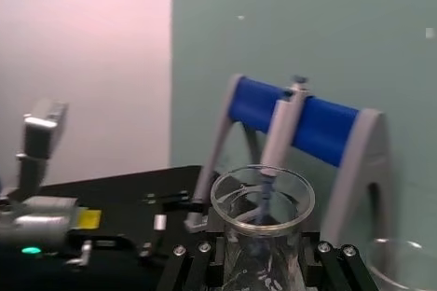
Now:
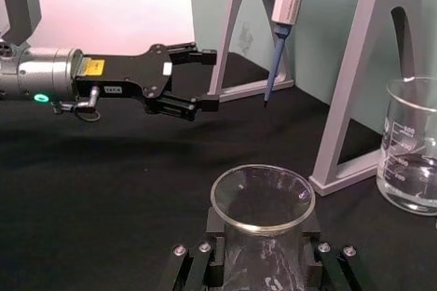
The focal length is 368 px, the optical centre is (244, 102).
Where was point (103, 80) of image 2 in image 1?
[98, 235]
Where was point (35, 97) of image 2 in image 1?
[25, 250]
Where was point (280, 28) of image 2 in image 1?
[268, 178]
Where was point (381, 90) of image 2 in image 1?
[355, 236]
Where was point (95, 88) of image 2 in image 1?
[88, 242]
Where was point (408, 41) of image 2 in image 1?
[381, 208]
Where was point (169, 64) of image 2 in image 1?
[162, 217]
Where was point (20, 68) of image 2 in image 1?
[17, 222]
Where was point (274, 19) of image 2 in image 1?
[261, 174]
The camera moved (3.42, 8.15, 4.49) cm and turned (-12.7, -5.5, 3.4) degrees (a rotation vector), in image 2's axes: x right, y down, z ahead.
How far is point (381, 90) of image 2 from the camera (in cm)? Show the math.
In image 1: (355, 236)
Lens distortion: small
With the camera's turn undone = (355, 236) rotated by (12.7, 5.5, -3.4) degrees = (393, 145)
Parallax in y = 145 - 90 = 55 px
Pixels from centre = 145 - 102 = 43 px
Depth = (focal length × move down - pixels from centre × move ahead) / parallax = (368 × 8.15 - 43 × 4.49) / 55 = (2999.2 - 193.07) / 55 = 2806.13 / 55 = 51.0 cm
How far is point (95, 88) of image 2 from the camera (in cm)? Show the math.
In image 1: (88, 242)
Lens distortion: small
With the camera's turn undone = (88, 242) rotated by (12.7, 5.5, -3.4) degrees = (141, 159)
Parallax in y = 159 - 88 = 71 px
Pixels from centre = 159 - 102 = 57 px
Depth = (focal length × move down - pixels from centre × move ahead) / parallax = (368 × 8.15 - 57 × 4.49) / 71 = (2999.2 - 255.93) / 71 = 2743.27 / 71 = 38.6 cm
